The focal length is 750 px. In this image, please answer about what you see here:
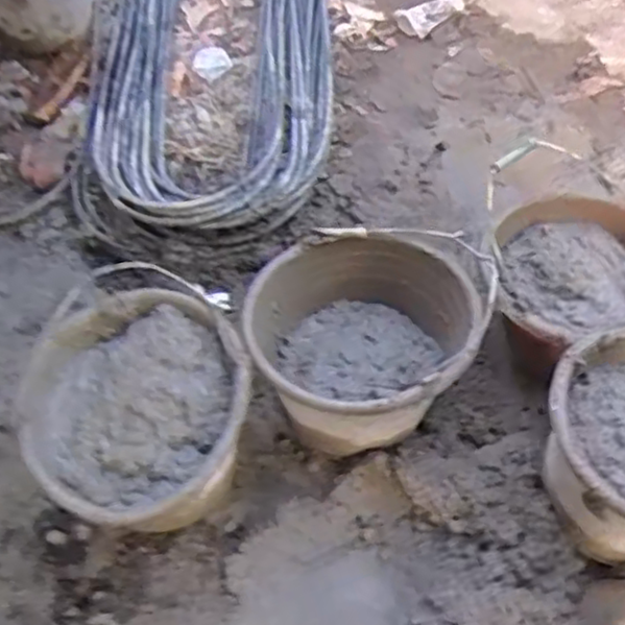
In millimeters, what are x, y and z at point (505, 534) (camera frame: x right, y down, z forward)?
(237, 272, 920)

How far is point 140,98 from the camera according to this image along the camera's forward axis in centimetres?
140.0

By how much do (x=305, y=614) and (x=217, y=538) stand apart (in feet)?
0.487

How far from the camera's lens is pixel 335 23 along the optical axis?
1.637 metres

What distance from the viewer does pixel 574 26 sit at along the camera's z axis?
5.286 ft

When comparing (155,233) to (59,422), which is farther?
(155,233)

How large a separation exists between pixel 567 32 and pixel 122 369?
1.237m

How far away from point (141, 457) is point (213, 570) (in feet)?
0.644

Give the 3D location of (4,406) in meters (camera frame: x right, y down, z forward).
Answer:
(-0.438, 0.133, 1.102)

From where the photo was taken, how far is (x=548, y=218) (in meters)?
1.113

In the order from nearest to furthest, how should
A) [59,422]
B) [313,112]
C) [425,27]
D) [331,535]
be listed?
[59,422] → [331,535] → [313,112] → [425,27]

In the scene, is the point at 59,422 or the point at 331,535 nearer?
the point at 59,422

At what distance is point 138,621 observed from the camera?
93.3 cm

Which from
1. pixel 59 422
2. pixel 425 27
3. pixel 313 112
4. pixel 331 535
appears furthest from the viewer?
pixel 425 27

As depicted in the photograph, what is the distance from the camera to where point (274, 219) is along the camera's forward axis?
3.987 feet

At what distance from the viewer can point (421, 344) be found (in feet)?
3.403

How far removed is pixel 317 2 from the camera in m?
1.661

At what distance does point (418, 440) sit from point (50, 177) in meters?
0.809

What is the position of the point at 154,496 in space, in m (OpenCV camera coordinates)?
(-0.176, 0.205, 0.860)

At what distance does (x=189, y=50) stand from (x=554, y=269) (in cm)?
91.6

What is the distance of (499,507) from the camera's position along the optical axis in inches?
36.97

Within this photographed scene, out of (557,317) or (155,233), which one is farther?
(155,233)

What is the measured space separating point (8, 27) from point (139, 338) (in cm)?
84.9
